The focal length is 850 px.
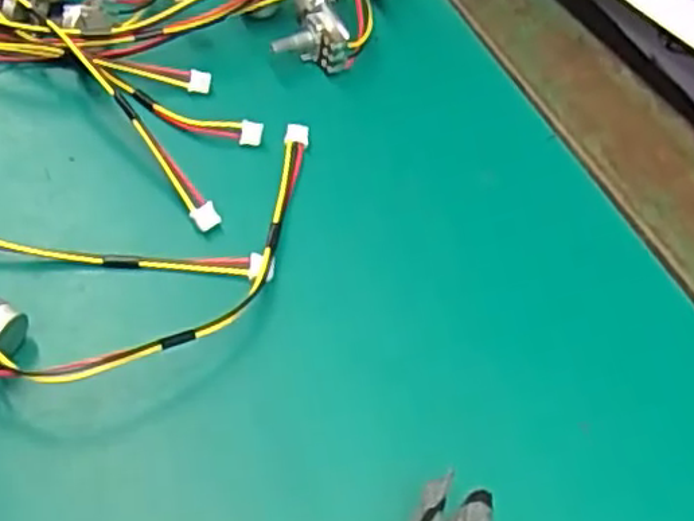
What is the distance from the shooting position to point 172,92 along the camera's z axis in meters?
0.286

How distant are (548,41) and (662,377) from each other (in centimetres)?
12.8

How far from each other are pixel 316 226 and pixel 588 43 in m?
0.129

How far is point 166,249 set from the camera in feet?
0.826

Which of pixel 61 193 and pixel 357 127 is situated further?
pixel 357 127

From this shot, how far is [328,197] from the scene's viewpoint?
0.272 meters

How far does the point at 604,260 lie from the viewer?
0.877ft

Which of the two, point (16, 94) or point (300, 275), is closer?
point (300, 275)

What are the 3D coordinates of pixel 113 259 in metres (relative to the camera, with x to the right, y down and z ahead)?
(-0.070, -0.001, 0.249)

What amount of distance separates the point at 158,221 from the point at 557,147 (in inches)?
5.19

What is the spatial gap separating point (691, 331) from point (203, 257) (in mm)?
140

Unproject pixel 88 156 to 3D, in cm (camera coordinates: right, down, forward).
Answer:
(-8.5, -3.4, 27.0)

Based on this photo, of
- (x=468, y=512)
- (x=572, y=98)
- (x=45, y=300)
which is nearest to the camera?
(x=468, y=512)

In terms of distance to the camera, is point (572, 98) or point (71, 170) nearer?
point (71, 170)

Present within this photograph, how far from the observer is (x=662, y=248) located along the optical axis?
0.269m

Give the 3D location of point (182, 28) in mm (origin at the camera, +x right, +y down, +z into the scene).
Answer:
(-58, -81, 286)

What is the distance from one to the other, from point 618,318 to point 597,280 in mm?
13

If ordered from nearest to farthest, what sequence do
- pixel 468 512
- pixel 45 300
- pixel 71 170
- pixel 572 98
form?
1. pixel 468 512
2. pixel 45 300
3. pixel 71 170
4. pixel 572 98

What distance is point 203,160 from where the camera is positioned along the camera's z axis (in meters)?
0.273

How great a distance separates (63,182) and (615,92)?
7.42 inches

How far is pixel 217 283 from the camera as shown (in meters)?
0.251

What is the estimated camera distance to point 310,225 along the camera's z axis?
265mm

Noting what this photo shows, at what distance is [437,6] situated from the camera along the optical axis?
32.2cm
